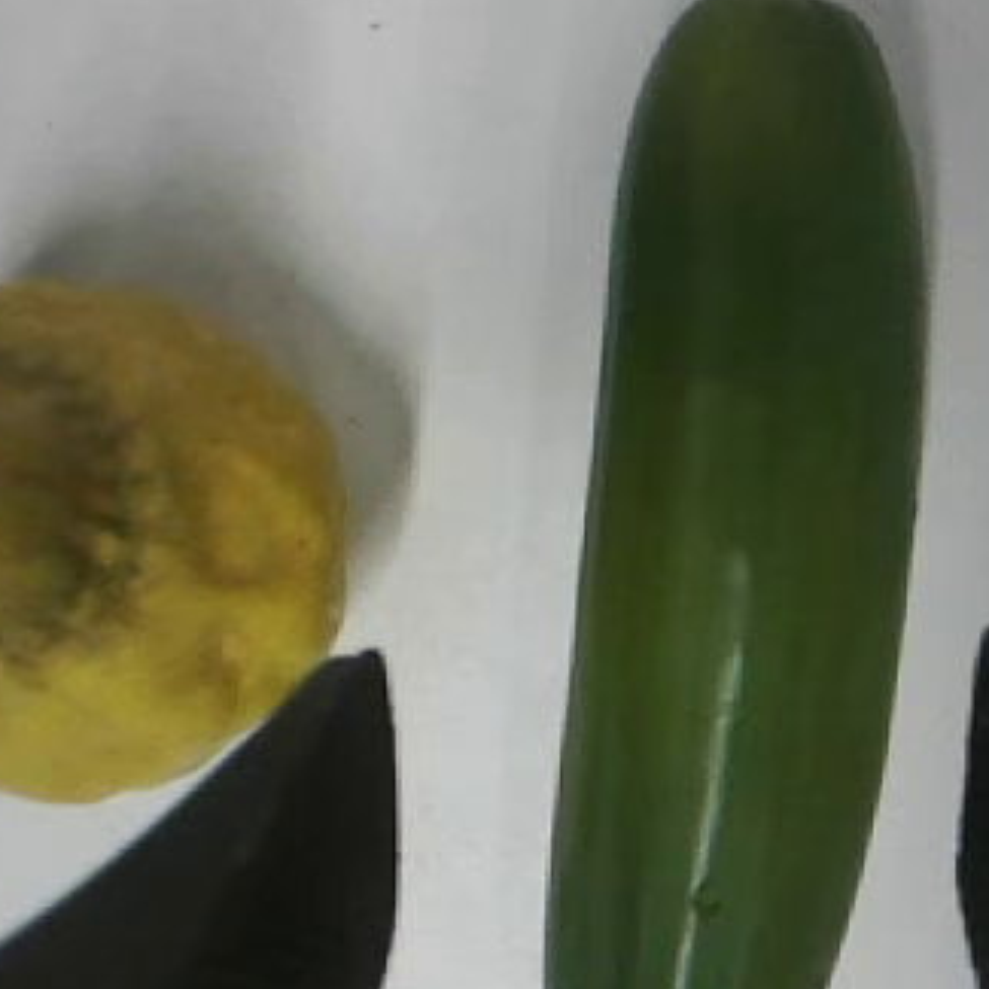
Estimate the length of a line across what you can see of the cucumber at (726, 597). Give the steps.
True span: about 4.6 cm
Edges: (579, 583), (906, 616)
Span in pixels = sqrt((906 - 579)^2 + (616 - 583)^2) = 329 px
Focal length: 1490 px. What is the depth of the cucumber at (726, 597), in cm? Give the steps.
Depth = focal length * true span / span in pixels = 1490 * 4.6 / 329 = 20.8 cm
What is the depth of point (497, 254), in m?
0.23
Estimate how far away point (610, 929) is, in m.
0.20
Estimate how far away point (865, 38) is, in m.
0.21
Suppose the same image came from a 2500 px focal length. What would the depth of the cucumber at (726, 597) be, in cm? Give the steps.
Depth = focal length * true span / span in pixels = 2500 * 4.6 / 329 = 35.0 cm
